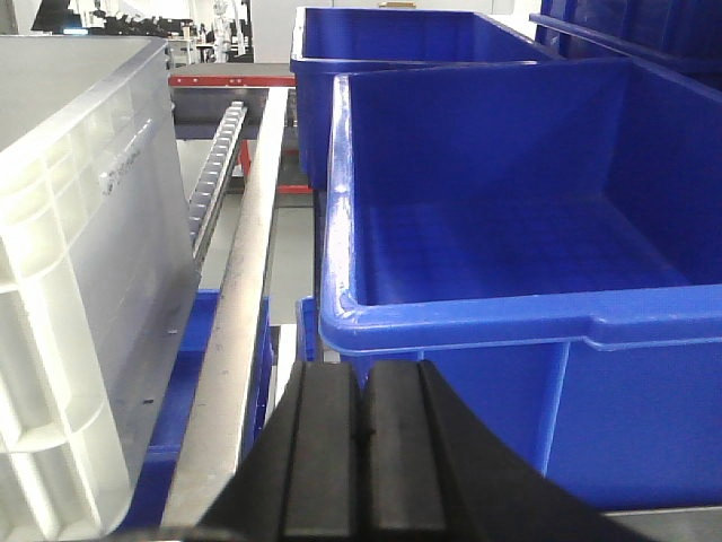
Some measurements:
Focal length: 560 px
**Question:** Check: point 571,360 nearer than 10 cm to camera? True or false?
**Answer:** False

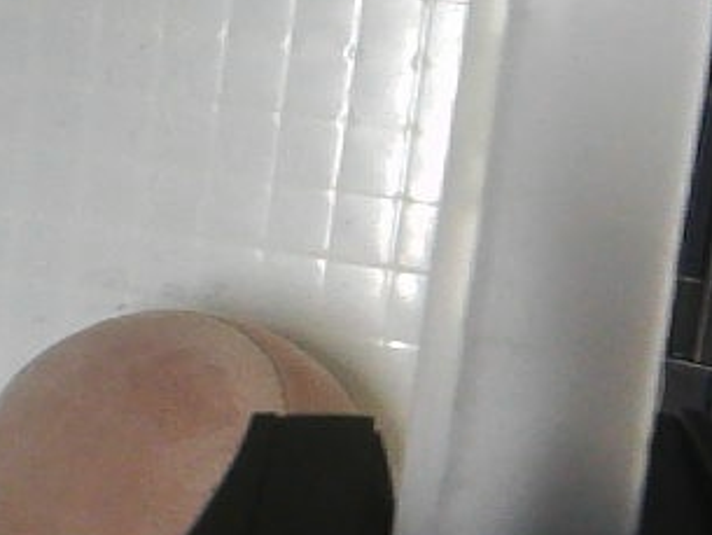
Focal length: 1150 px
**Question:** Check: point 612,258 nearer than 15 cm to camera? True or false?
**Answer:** True

